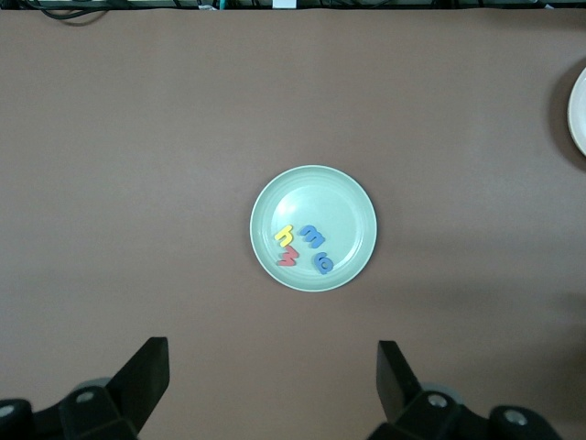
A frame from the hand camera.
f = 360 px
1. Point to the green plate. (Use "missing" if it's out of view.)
(x=320, y=189)
